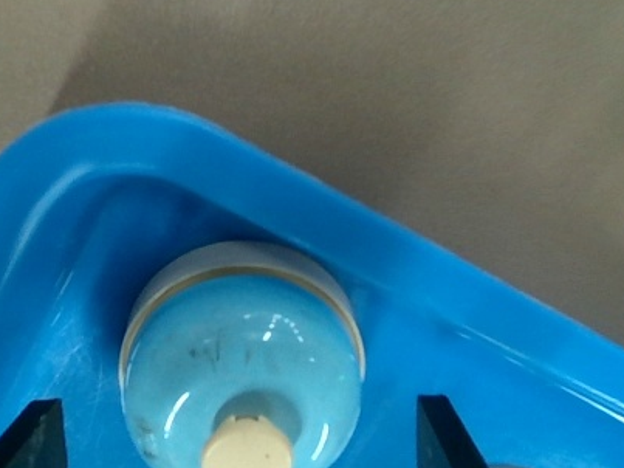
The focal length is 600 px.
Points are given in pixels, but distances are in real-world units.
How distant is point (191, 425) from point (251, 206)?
0.05 meters

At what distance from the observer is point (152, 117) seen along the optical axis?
110mm

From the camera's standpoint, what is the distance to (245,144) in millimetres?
116

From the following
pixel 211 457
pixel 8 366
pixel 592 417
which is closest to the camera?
pixel 211 457

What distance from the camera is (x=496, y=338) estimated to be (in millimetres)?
141

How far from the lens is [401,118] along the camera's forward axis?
0.503 ft

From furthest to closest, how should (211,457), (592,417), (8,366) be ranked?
(592,417), (8,366), (211,457)

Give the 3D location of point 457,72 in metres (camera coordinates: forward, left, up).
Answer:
(0.150, -0.037, 0.041)

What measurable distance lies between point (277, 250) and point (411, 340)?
51mm

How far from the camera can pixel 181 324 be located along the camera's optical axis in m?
0.13

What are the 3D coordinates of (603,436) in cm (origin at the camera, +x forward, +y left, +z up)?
(19.8, -9.2, -6.3)

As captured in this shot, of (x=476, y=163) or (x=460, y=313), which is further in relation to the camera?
(x=476, y=163)

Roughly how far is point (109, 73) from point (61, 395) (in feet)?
0.30

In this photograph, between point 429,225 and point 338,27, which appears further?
point 429,225

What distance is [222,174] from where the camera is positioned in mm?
117

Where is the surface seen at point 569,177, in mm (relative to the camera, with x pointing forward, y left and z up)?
(165, -70, 16)

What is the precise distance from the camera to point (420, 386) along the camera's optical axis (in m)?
0.18

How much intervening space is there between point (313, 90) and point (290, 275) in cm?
4.6

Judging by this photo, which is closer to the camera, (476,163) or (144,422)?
(144,422)

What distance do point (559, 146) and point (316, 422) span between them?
0.10 meters

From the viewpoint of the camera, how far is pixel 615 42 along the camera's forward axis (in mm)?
153

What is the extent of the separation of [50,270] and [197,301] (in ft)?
0.12

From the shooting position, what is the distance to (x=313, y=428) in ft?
0.45
